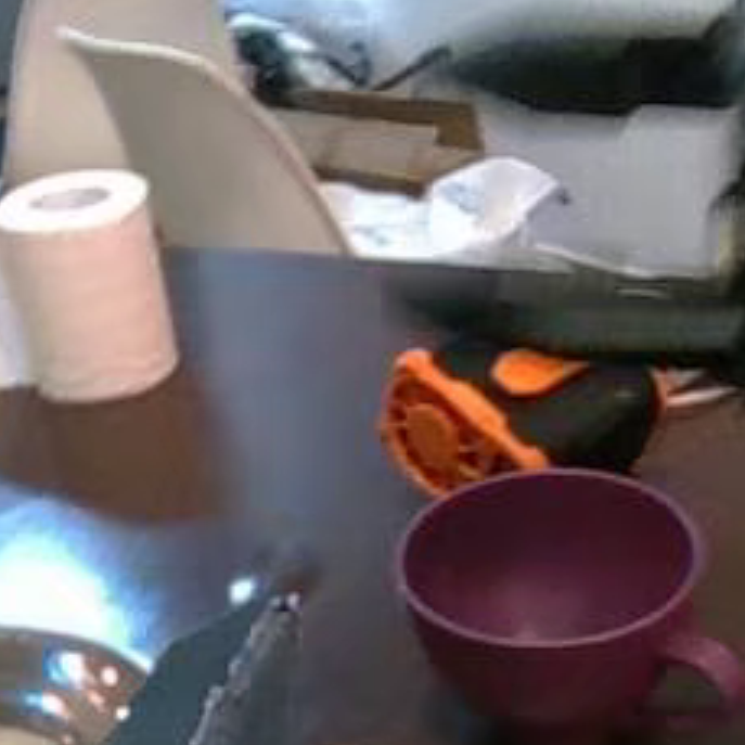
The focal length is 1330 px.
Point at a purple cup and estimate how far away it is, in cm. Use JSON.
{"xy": [548, 583], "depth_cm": 46.5}
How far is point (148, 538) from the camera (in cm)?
56.6
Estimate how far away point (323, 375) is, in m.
0.685
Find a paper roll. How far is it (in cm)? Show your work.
Position in the image: (79, 252)
Endpoints: (64, 177), (104, 398)
Apparent span = sqrt((104 - 64)^2 + (398 - 177)^2) = 225 px
Physical span ≈ 11.6 cm
Distance from the camera = focal length * physical span / apparent span = 1330 * 11.6 / 225 = 68.6 cm
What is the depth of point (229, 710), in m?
0.090
